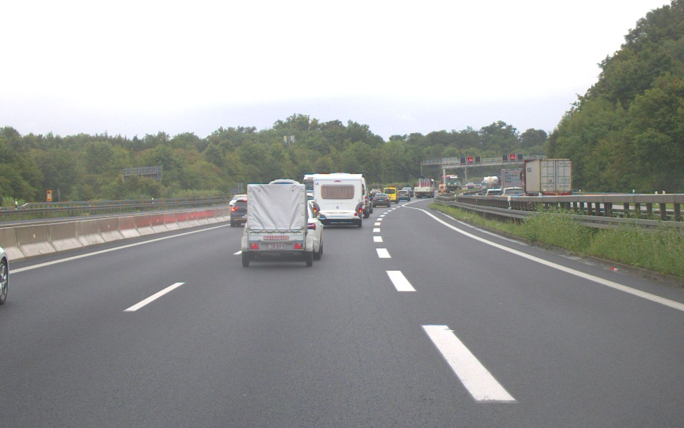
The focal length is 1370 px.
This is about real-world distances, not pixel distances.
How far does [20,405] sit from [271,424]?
201cm

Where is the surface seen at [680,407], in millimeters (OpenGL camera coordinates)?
(2489, -1409, -10061)

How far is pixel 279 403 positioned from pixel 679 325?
7663 mm

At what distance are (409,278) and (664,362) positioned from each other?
12681 millimetres

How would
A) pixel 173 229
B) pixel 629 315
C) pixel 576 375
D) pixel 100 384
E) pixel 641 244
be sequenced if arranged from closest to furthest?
pixel 100 384
pixel 576 375
pixel 629 315
pixel 641 244
pixel 173 229

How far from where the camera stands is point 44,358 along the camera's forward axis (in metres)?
12.9

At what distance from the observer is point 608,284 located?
23943 mm

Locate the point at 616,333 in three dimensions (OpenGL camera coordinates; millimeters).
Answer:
(3061, -1320, -15220)

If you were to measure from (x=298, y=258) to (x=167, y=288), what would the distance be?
6.24m

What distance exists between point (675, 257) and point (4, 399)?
17919 mm

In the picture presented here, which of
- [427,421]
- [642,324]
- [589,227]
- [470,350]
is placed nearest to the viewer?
[427,421]

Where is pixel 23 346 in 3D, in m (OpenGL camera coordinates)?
(-3.27, -1.35, -14.02)

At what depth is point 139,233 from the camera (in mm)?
47877

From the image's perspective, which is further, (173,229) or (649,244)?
(173,229)

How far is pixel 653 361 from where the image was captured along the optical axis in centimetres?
1286

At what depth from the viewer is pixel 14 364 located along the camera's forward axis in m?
12.4

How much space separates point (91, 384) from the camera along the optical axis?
36.5 feet

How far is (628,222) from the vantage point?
3255cm

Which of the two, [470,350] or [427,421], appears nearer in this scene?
[427,421]

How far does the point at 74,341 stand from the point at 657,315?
7.46 metres

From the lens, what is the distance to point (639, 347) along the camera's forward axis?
13.9 meters

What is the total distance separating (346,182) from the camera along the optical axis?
63.1 metres
